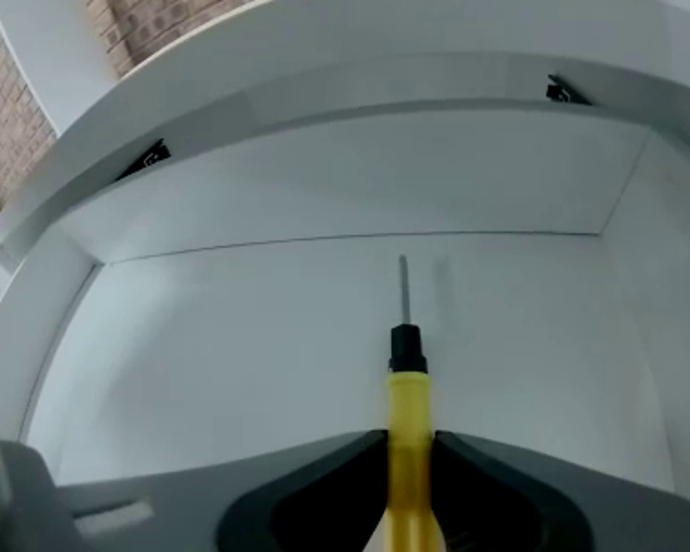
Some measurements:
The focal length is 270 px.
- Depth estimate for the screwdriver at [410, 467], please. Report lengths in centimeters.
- 9 centimeters.
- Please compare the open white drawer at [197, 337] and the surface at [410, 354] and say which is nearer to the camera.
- The surface at [410, 354].
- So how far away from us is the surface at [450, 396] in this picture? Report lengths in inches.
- 4 inches.
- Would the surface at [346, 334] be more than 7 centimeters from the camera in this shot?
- Yes.
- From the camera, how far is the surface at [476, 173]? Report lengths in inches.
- 5 inches.
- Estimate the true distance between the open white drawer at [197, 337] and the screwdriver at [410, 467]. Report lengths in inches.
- 6 inches.
